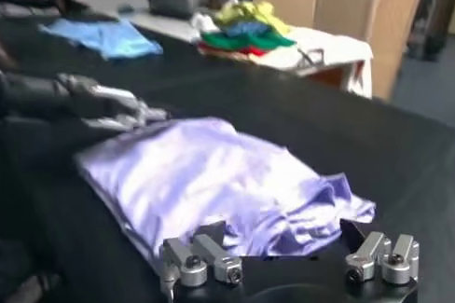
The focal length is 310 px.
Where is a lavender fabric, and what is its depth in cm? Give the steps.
Position in the image: (186, 174)
Opposite edges: (102, 198), (346, 179)
Size in pixels = sqrt((346 - 102)^2 + (198 - 179)^2) = 245 px
True size: about 25.1 cm
Depth = focal length * true size / size in pixels = 310 * 25.1 / 245 = 31.8 cm
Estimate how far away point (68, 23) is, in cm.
112.4
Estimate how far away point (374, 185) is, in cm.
38.5
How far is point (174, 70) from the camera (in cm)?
77.1
